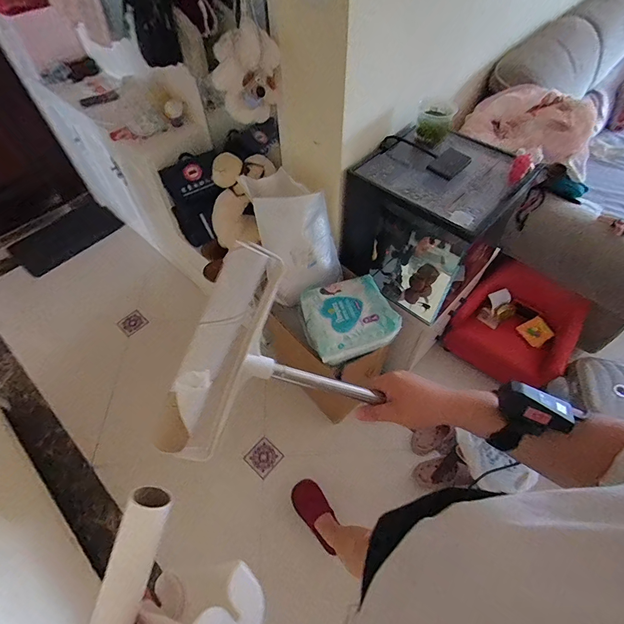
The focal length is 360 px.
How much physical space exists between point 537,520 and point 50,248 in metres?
2.607

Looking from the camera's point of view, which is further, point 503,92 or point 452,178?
point 503,92

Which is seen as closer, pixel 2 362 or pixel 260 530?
pixel 260 530

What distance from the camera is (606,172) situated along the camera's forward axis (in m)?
1.992

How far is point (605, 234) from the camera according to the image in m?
1.378

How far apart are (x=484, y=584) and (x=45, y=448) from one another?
1707 mm

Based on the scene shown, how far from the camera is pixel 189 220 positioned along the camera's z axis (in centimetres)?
141.2

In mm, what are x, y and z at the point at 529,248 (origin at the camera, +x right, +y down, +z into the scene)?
(891, -262, 1463)

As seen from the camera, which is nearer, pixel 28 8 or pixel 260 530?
pixel 260 530

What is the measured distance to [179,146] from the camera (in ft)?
4.683

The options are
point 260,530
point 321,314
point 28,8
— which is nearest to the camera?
point 321,314

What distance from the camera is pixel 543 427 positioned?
1.224 feet

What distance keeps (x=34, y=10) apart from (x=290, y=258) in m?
1.693

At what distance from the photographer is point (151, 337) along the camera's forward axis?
1.798 m

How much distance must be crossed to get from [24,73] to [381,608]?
2627 millimetres

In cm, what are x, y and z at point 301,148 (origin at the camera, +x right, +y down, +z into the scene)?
(-3.3, -49.8, 108.6)

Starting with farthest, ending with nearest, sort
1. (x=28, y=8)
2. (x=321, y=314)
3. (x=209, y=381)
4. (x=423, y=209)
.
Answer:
(x=28, y=8), (x=321, y=314), (x=423, y=209), (x=209, y=381)

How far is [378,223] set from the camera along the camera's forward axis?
4.180 feet

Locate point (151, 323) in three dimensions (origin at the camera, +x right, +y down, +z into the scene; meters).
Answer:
(-0.832, 0.058, 1.846)

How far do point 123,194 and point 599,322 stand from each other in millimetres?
2380

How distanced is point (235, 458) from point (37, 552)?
2.105 feet

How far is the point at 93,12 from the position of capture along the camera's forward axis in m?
1.052

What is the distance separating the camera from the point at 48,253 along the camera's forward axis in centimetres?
212.8
